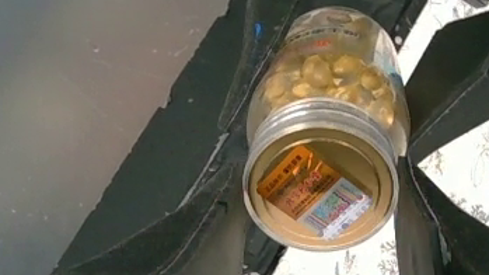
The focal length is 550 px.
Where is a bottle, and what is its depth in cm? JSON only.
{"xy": [329, 112], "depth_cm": 13.9}
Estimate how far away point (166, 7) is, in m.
0.422
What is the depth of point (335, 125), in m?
0.134
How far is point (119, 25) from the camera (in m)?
0.422
